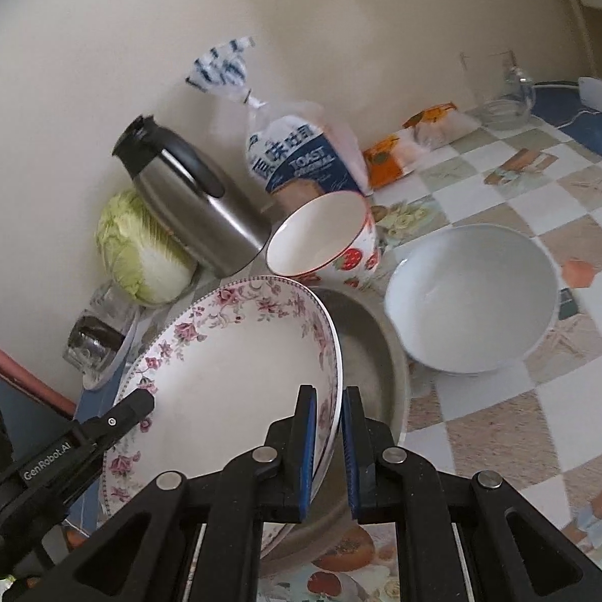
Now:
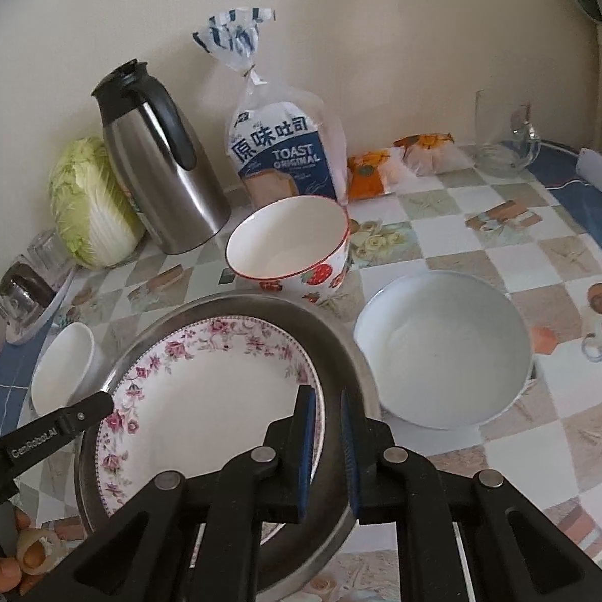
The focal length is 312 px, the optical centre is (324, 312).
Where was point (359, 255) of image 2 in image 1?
[391, 236]
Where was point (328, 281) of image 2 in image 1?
[362, 264]
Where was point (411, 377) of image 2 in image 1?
[451, 334]
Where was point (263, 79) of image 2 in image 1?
[262, 101]
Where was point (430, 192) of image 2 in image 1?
[446, 162]
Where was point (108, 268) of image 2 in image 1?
[170, 303]
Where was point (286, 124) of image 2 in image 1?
[293, 135]
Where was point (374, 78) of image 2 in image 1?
[364, 70]
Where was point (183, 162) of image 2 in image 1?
[212, 192]
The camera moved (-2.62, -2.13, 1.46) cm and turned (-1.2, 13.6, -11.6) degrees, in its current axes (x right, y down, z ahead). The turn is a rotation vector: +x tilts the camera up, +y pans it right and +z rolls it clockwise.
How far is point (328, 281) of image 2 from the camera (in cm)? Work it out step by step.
Match in image 1: (362, 264)
Lens distortion: small
With the camera's turn undone = (362, 264) rotated by (1.2, -13.6, 11.6) degrees = (298, 259)
Disparity in x = 298 - 328 = -30 px
Pixels from centre = 298 - 324 = -26 px
Depth = (focal length * move right - pixels from centre * move ahead) / disparity = (312 * (-2.62) - (-26) * 1.46) / (-30) = (-817.44 - (-37.96)) / (-30) = -779.48 / (-30) = 26.0 cm
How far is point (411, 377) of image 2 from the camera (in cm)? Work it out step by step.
Match in image 1: (451, 334)
Lens distortion: too large to triangulate
Depth by eye ≈ 20.8 cm
